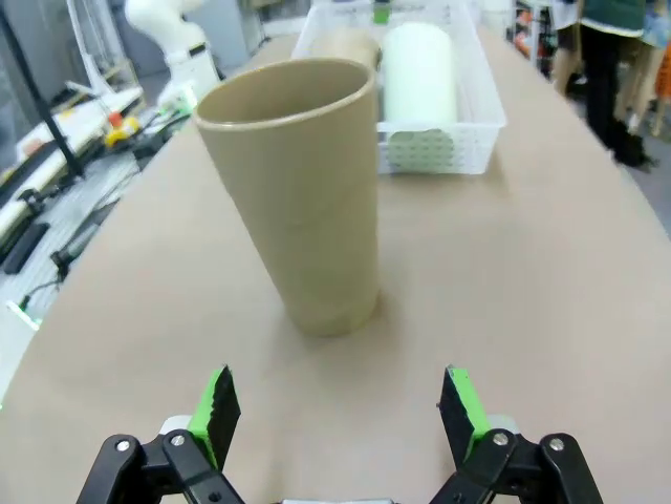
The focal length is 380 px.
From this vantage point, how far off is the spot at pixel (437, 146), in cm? 32.3
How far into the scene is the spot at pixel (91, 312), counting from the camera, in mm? 295
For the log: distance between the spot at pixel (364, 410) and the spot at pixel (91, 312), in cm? 25.6
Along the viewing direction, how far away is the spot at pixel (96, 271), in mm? 333
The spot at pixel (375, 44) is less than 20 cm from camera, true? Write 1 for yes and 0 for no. 0
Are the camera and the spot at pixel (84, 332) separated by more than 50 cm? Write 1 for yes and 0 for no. 0
